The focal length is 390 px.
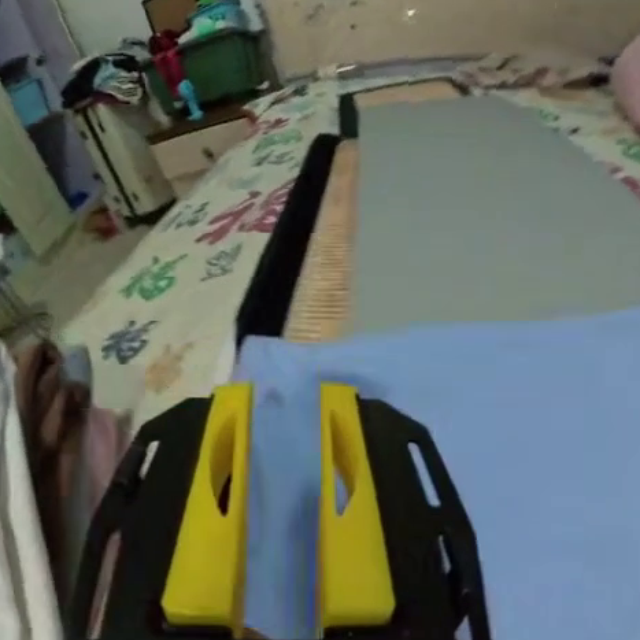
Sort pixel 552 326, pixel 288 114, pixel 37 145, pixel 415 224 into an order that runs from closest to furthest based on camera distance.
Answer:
1. pixel 552 326
2. pixel 415 224
3. pixel 288 114
4. pixel 37 145

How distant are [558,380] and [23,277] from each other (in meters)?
2.570

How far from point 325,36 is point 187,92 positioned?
74.5cm

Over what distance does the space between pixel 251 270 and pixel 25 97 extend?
2602 mm

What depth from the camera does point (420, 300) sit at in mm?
413

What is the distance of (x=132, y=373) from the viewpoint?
0.428 metres

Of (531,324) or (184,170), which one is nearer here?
(531,324)

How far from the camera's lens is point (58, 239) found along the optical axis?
2172mm

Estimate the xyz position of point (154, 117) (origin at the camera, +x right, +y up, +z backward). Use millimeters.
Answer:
(-868, 1140, -1864)

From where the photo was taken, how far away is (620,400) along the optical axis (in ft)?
0.867

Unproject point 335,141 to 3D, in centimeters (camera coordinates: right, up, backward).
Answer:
(4.3, 44.3, -92.0)

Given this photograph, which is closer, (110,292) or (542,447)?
(542,447)

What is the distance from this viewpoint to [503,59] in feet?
4.266

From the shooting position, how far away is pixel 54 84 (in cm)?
197.9

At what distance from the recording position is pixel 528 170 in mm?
636

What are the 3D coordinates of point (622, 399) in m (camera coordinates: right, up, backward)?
(0.255, -0.055, -0.264)

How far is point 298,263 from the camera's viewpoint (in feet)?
1.692

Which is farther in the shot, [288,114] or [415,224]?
[288,114]

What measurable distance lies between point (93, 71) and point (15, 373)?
7.010 ft

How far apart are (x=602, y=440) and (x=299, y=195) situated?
577 millimetres

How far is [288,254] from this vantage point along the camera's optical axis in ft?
1.738

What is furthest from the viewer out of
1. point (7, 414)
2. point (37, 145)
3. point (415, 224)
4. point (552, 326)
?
point (37, 145)

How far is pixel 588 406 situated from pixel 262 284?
37.4cm
